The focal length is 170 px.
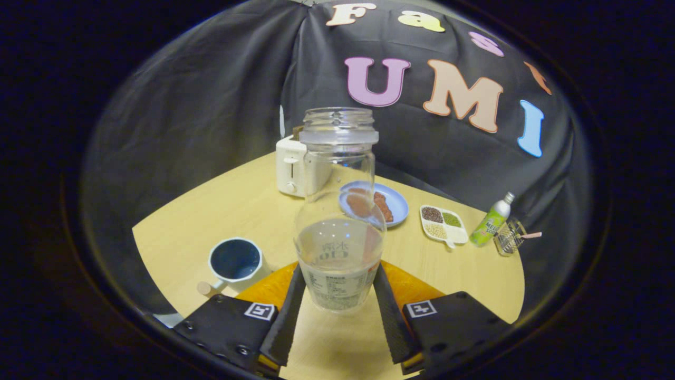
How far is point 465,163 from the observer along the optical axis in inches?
22.87

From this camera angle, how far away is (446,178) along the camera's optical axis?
664 mm

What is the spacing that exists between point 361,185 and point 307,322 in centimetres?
27.2

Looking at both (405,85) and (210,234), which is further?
(405,85)

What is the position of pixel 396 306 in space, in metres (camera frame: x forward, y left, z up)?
(0.075, -0.032, -0.071)

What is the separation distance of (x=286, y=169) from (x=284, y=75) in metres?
0.767

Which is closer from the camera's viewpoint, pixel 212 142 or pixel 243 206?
pixel 243 206

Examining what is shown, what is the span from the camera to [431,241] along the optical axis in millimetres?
383

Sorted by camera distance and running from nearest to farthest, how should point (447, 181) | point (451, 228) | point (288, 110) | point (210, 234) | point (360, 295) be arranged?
point (360, 295), point (210, 234), point (451, 228), point (447, 181), point (288, 110)

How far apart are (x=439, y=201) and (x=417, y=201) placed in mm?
105

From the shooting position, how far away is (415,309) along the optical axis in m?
0.064

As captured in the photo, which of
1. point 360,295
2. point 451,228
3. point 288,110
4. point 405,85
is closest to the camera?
point 360,295

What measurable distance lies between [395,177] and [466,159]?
363mm

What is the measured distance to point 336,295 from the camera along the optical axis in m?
0.108

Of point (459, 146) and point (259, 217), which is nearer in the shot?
point (259, 217)

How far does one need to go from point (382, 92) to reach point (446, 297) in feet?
2.623

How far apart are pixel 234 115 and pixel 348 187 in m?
0.835

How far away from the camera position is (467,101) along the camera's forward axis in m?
0.432

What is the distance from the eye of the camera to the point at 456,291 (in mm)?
258

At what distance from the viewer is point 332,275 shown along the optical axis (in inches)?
3.74

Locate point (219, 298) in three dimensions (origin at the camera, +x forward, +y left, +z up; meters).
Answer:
(0.062, 0.070, -0.067)

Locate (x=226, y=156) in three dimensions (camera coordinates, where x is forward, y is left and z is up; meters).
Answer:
(0.664, 0.541, 0.218)

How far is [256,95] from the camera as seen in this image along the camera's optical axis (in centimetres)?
64.0
